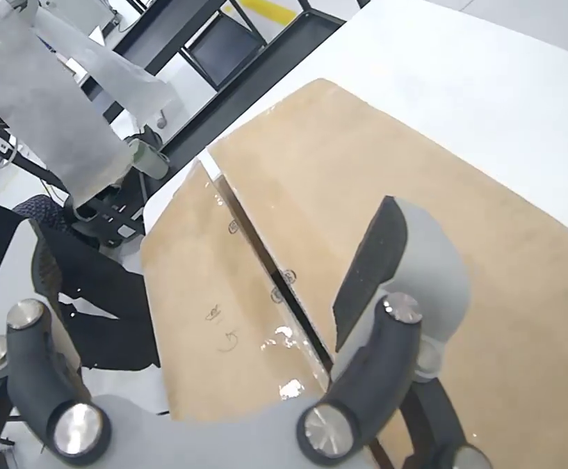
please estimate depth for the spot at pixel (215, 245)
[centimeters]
Roughly 26.4cm
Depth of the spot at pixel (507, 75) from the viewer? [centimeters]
Roughly 38.4cm
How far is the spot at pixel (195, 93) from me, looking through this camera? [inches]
Roughly 71.0in
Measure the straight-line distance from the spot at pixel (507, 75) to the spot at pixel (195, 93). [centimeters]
Roughly 172.1cm
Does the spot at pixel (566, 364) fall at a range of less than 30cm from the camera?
Yes
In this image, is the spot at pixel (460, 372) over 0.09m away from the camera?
Yes
